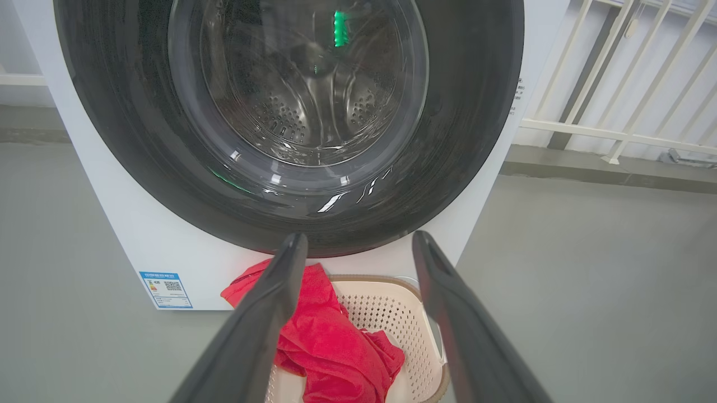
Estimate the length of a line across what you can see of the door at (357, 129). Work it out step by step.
Physical size ≈ 46.8 cm
Opposite edges: (94, 129), (502, 129)
Size in pixels = 502 − 94 = 408 px
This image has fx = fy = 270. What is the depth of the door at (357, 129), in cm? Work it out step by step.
Depth = focal length × physical size / size in pixels = 270 × 46.8 / 408 = 31.0 cm
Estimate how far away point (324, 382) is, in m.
0.40
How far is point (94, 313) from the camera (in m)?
0.52
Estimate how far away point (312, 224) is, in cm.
38.9
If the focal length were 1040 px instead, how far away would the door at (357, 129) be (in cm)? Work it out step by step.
Depth = focal length × physical size / size in pixels = 1040 × 46.8 / 408 = 119.3 cm
